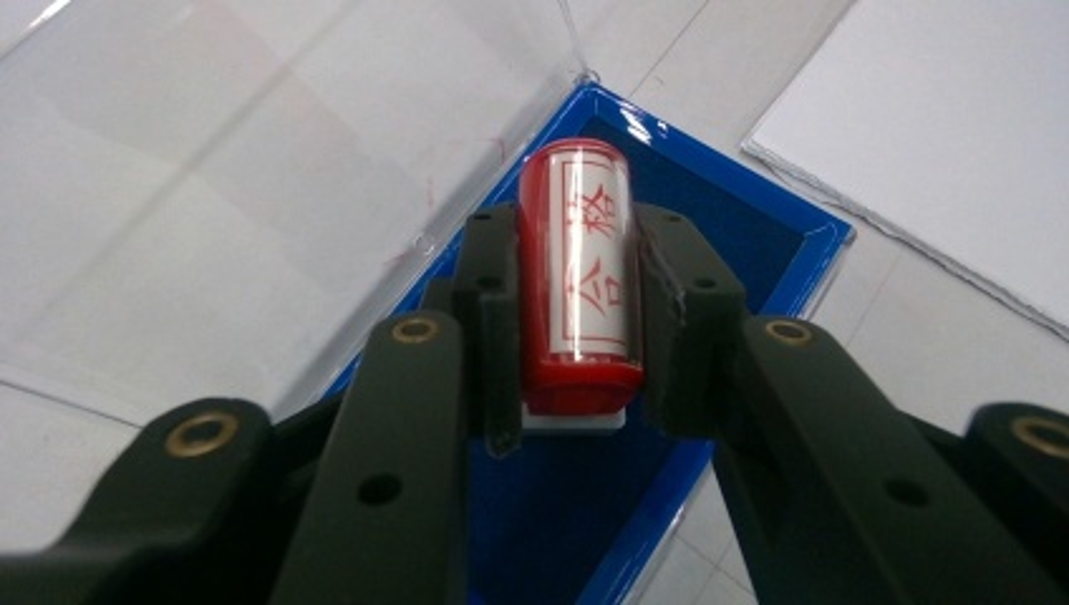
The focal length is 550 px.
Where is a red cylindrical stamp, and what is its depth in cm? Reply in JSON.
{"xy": [578, 278], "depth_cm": 9.7}
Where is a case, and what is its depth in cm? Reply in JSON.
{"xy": [760, 255], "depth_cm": 13.8}
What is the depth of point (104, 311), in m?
0.158
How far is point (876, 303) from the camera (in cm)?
14.6
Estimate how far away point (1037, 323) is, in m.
0.143
